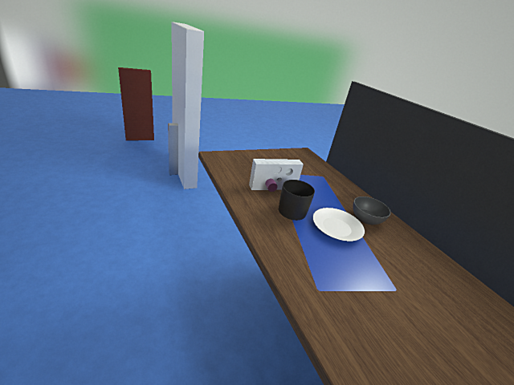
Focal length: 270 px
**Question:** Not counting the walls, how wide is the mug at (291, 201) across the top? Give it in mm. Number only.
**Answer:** 96

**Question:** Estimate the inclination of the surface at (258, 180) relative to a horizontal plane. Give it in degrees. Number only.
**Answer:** 90

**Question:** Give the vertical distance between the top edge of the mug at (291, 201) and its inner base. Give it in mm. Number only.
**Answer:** 84

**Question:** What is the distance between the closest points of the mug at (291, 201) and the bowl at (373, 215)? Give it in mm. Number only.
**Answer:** 148

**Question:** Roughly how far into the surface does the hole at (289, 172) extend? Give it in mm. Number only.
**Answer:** 17

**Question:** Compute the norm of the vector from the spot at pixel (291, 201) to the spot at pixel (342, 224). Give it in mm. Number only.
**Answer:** 187

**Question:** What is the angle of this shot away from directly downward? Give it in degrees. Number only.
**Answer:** 58

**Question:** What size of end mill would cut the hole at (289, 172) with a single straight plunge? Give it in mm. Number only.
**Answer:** 29

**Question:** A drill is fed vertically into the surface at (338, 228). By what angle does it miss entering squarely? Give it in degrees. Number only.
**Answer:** 0

